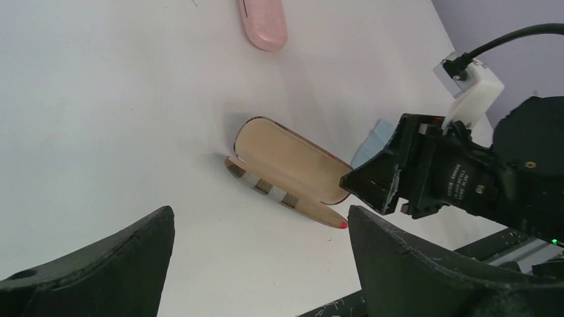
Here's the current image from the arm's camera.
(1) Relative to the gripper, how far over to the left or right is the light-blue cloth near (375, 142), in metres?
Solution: 0.175 metres right
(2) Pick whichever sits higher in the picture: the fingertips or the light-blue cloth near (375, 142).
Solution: The light-blue cloth near (375, 142)
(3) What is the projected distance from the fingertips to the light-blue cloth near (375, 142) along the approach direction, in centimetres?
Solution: Approximately 27.5 centimetres
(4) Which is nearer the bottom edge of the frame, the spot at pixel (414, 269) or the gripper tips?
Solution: The spot at pixel (414, 269)
